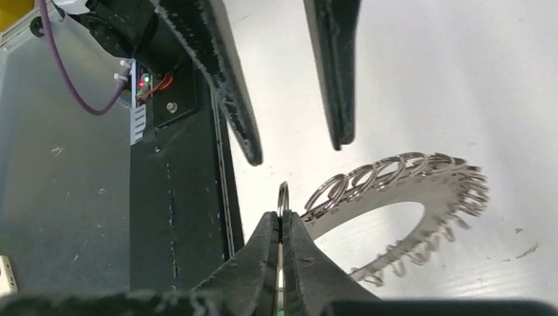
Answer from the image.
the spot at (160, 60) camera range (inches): 20.8
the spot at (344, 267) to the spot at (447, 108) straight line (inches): 6.5
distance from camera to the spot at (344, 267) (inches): 13.8
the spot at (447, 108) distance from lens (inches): 14.1
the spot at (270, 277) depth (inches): 3.4
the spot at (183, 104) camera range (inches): 20.1
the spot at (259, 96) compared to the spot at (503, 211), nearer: spot at (503, 211)
